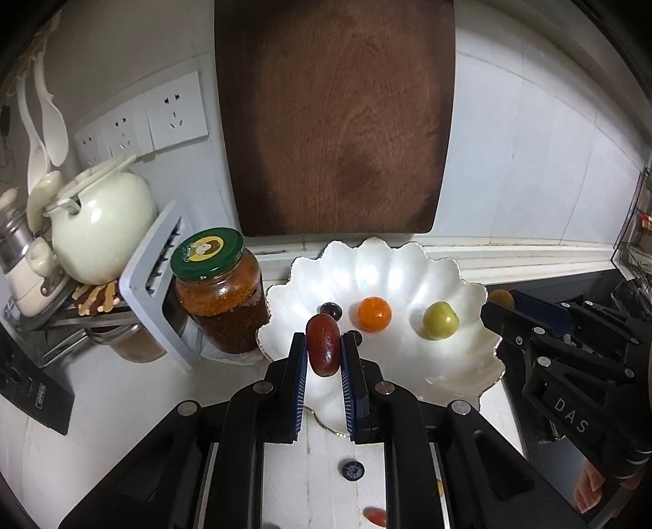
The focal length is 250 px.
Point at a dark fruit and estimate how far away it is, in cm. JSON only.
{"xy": [322, 331], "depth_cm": 11.7}
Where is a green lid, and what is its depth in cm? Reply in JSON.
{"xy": [207, 254], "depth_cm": 23.0}
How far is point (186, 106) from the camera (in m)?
0.221
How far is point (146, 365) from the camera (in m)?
0.287
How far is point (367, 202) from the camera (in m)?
0.302
